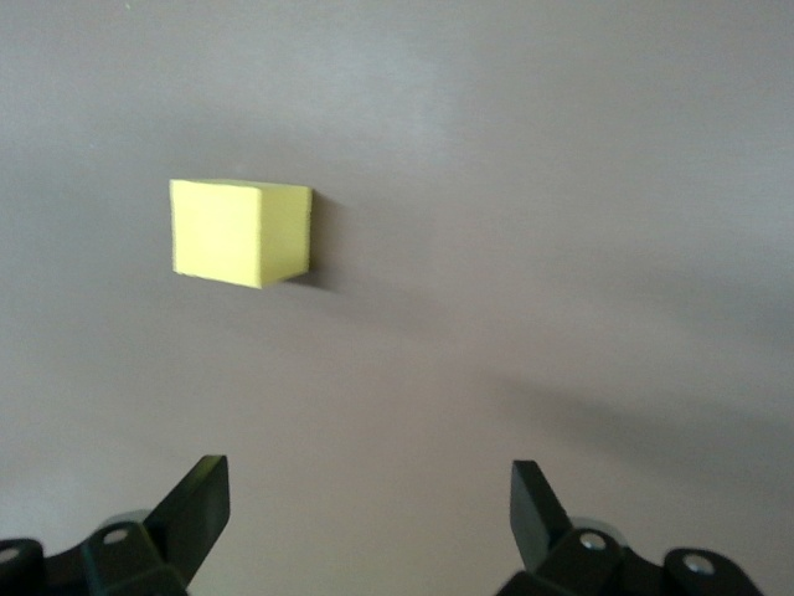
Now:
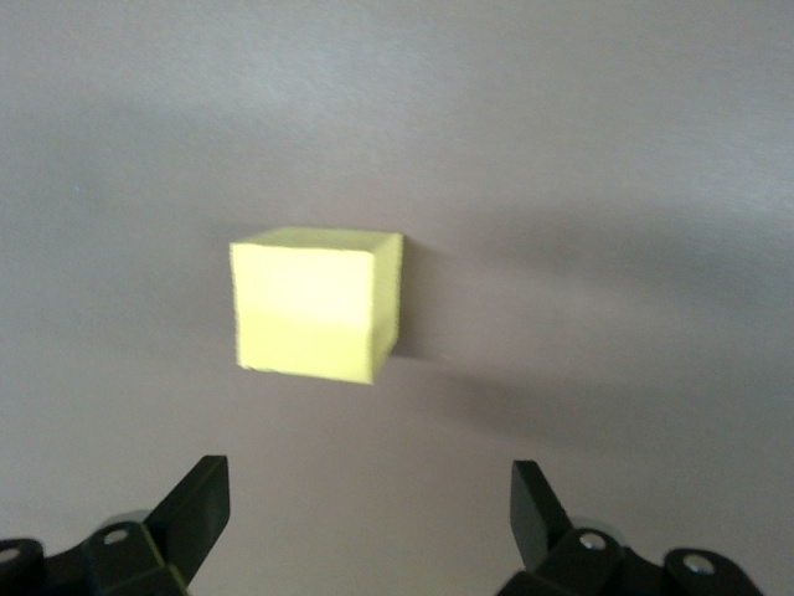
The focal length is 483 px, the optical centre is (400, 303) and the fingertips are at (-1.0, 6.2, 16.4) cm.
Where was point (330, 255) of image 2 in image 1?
[233, 190]
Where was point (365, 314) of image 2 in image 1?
[255, 235]
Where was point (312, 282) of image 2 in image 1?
[221, 209]
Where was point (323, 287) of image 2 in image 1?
[228, 213]
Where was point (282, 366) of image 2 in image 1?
[202, 273]
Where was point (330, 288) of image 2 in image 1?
[233, 214]
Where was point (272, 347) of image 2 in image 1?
[196, 257]
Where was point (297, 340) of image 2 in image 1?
[211, 253]
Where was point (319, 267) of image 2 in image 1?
[226, 198]
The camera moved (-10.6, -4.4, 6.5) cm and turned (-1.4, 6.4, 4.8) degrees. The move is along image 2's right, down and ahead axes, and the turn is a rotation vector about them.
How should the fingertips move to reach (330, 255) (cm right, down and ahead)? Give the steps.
In image 1: (233, 190)
Lens distortion: small
With the camera's turn undone = (233, 190) rotated by (1.4, -6.4, -4.8) degrees = (159, 189)
Parallax in x = 159 - 330 = -171 px
Pixels from centre = 159 - 400 = -241 px
Depth = (focal length · move right - pixels from centre · move ahead) / parallax = (483 · (-10.6) - (-241) · 6.5) / (-171) = (-5119.8 - (-1566.5)) / (-171) = -3553.3 / (-171) = 20.8 cm
Right of the camera = (x - centre x) · depth / focal length = (330 - 400) · 20.8 / 483 = -3.0 cm
Down from the camera = (y - centre y) · depth / focal length = (255 - 303) · 20.8 / 483 = -2.1 cm
Offset = (right, down, depth) - fingertips = (-3.0, -2.1, 20.8) - (-1.0, 6.2, 16.4) = (-2.0, -8.3, 4.4) cm
Would the fingertips close on that exact spot? no
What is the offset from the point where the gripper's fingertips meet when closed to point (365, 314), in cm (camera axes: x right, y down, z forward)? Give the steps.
In image 1: (255, 235)
Lens distortion: small
With the camera's turn undone = (255, 235) rotated by (1.4, -6.4, -4.8) degrees = (187, 235)
Parallax in x = 187 - 365 = -178 px
Pixels from centre = 187 - 400 = -213 px
Depth = (focal length · move right - pixels from centre · move ahead) / parallax = (483 · (-10.6) - (-213) · 6.5) / (-178) = (-5119.8 - (-1384.5)) / (-178) = -3735.3 / (-178) = 21.0 cm
Right of the camera = (x - centre x) · depth / focal length = (365 - 400) · 21.0 / 483 = -1.5 cm
Down from the camera = (y - centre y) · depth / focal length = (314 - 303) · 21.0 / 483 = 0.5 cm
Offset = (right, down, depth) - fingertips = (-1.5, 0.5, 21.0) - (-1.0, 6.2, 16.4) = (-0.5, -5.7, 4.6) cm
Would the fingertips close on that exact spot? no
